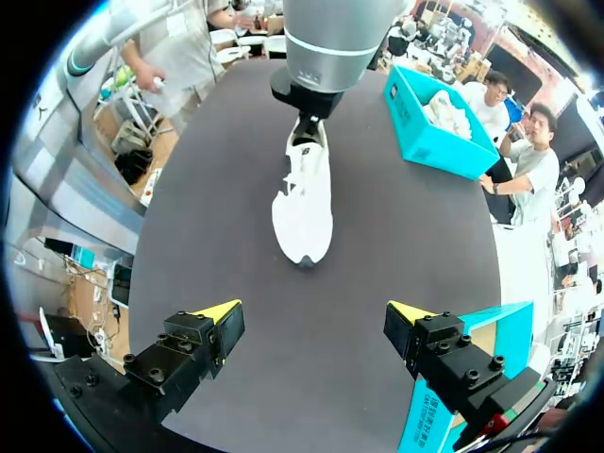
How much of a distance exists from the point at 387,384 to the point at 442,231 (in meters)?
0.367

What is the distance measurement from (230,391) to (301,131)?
1.591 feet

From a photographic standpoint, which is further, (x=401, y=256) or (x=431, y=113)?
(x=431, y=113)

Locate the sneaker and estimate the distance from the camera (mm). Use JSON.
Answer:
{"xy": [305, 203], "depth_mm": 328}

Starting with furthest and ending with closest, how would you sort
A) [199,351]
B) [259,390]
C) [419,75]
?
1. [419,75]
2. [259,390]
3. [199,351]

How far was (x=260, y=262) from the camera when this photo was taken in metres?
0.352

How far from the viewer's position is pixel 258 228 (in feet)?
1.225

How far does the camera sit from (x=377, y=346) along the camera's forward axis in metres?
0.318

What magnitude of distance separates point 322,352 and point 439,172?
1.799ft

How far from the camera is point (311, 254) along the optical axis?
12.36 inches

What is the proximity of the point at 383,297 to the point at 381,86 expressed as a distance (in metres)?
0.778

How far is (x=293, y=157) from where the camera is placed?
0.340m

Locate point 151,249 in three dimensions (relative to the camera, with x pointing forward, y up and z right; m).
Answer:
(0.331, -0.039, -0.365)

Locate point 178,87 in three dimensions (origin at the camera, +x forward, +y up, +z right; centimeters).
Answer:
(52.0, 61.7, -58.0)

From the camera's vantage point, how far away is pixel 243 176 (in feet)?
1.342

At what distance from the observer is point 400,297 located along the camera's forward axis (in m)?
0.353

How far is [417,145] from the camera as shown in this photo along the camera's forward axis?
414 millimetres

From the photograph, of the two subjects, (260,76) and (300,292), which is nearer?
(300,292)
